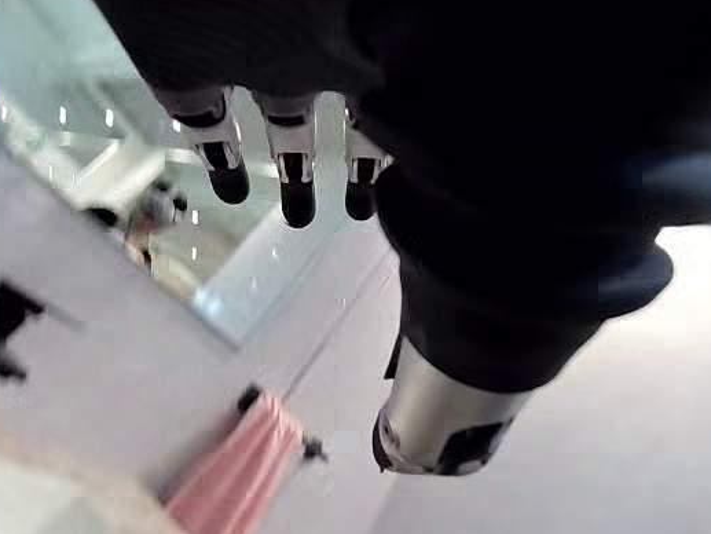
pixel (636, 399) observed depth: 129.2 centimeters
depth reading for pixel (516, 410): 12.7 centimeters
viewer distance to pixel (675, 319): 139.5 centimeters
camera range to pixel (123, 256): 63.4 centimeters
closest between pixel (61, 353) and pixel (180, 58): pixel (180, 58)
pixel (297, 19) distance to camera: 6.3 centimeters
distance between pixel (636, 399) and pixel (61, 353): 149.4 centimeters
